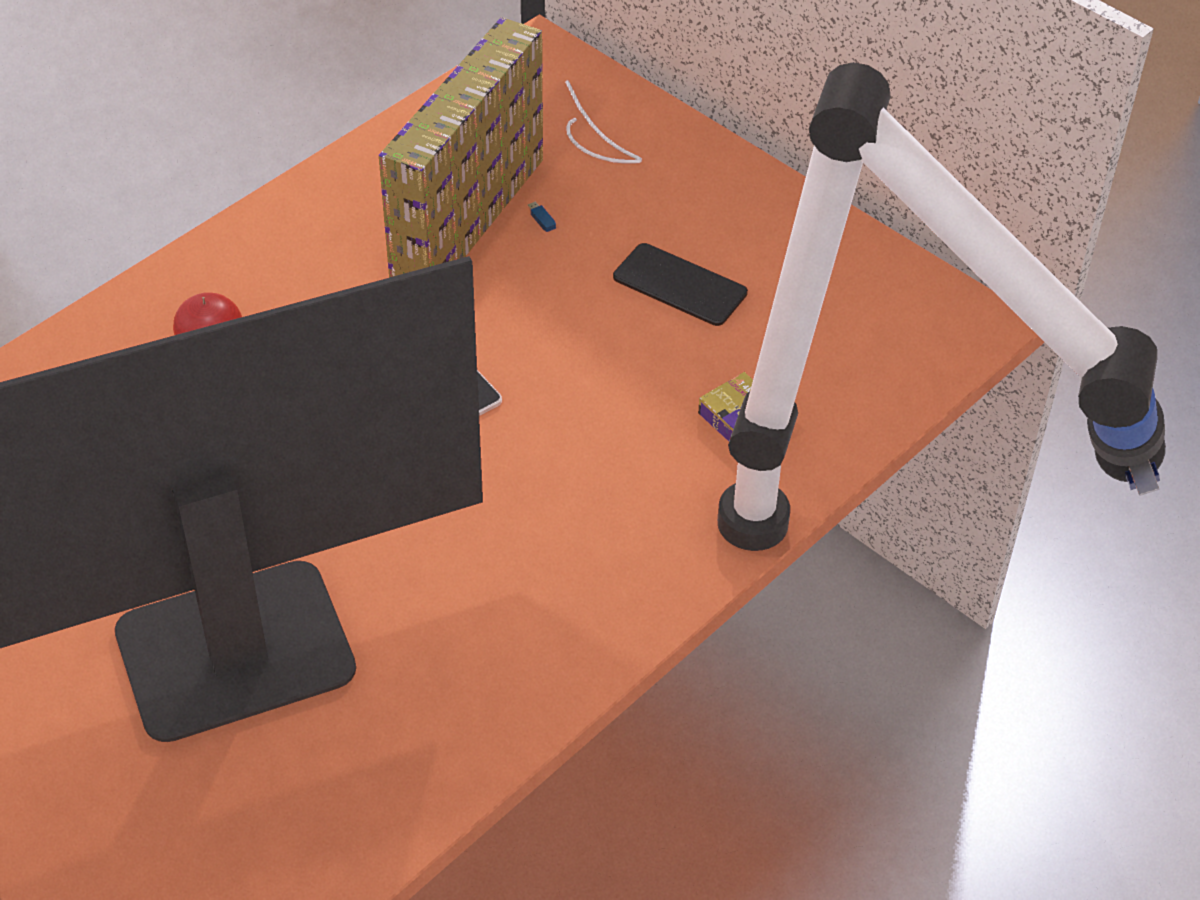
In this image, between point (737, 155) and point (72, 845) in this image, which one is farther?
point (737, 155)

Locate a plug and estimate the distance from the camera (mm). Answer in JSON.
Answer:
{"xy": [542, 217], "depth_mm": 2528}

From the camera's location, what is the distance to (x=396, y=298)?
182.3 centimetres

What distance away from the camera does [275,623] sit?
2.115 metres

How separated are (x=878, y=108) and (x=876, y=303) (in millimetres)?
713

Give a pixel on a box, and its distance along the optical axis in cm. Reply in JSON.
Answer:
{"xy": [464, 151], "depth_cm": 237.8}

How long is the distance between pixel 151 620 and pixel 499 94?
2.459ft

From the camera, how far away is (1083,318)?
5.677 ft

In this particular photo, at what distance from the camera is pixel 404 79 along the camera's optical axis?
369.9cm

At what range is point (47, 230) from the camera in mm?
3424

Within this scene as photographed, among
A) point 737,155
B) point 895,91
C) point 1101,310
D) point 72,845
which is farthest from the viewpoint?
point 1101,310

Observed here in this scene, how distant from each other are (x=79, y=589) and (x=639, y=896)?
3.215 ft

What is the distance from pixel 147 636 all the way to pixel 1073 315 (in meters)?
0.991

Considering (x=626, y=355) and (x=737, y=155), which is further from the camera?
(x=737, y=155)

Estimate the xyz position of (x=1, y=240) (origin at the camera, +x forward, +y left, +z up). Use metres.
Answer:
(3.406, 0.997, 0.349)

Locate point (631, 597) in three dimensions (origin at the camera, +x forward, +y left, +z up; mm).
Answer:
(2157, -33, -156)

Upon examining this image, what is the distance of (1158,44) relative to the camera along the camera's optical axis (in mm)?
3800

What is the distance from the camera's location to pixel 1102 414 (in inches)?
68.40

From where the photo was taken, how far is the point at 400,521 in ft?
6.729
